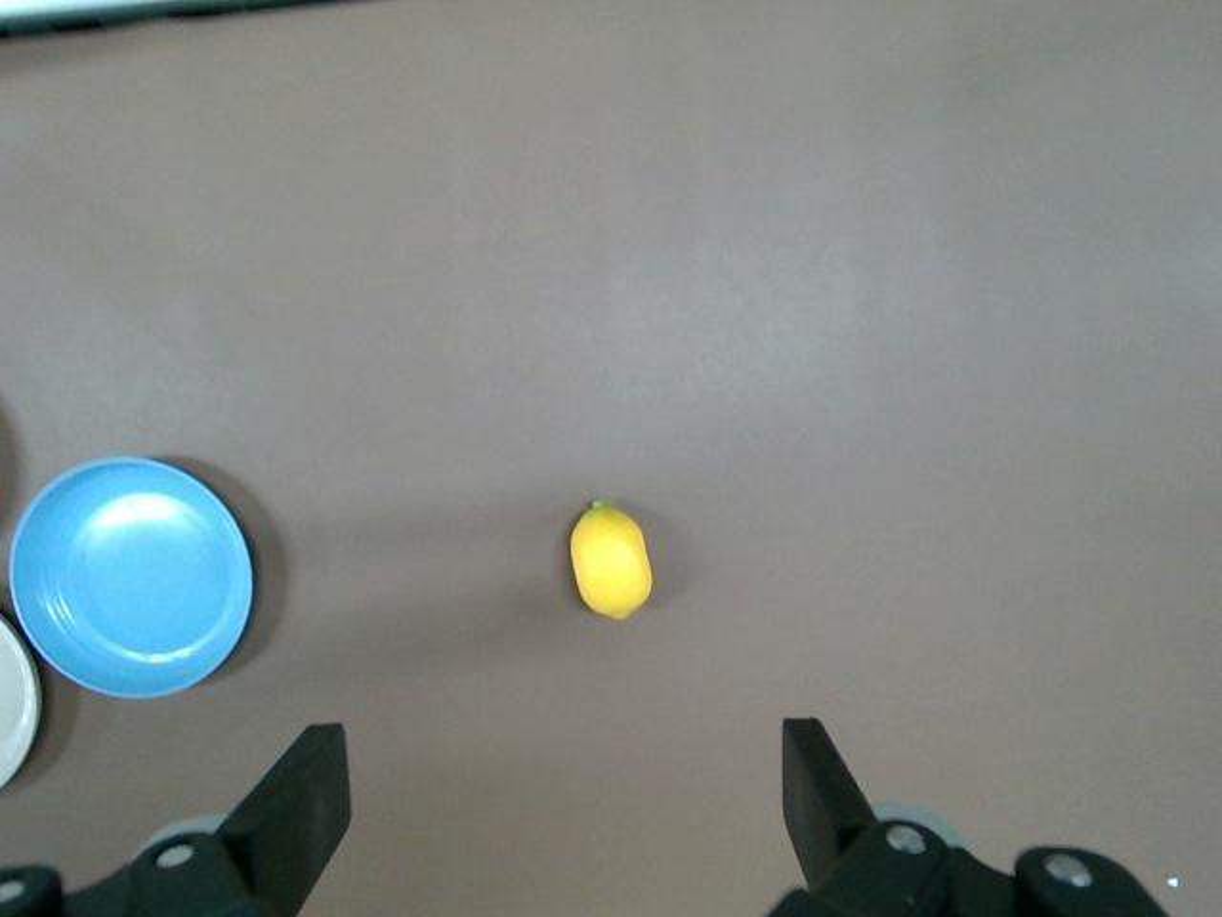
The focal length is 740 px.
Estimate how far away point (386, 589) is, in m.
0.618
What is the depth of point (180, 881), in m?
0.097
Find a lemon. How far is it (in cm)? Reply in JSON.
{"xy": [613, 572], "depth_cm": 54.8}
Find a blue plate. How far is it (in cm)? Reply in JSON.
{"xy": [128, 564], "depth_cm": 60.7}
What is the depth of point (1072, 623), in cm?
61.0
